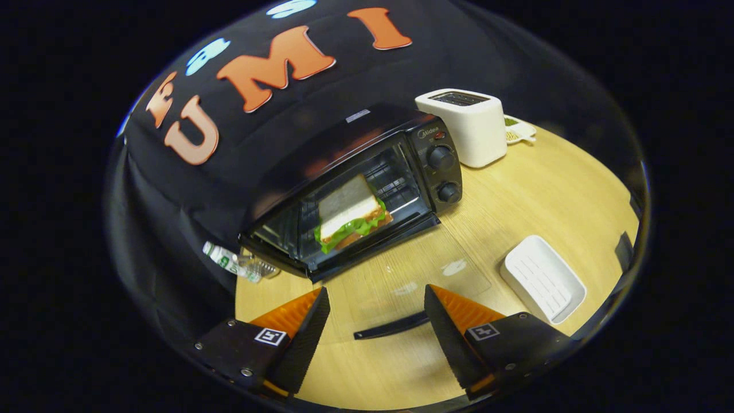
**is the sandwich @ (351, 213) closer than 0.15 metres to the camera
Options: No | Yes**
No

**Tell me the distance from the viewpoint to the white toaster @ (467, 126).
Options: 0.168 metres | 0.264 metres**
0.264 metres

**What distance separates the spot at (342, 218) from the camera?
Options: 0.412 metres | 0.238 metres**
0.238 metres

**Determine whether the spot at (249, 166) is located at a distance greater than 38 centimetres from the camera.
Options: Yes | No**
Yes

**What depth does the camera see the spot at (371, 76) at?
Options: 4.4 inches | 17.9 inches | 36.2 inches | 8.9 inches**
17.9 inches

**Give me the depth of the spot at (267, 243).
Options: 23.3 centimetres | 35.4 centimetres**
23.3 centimetres

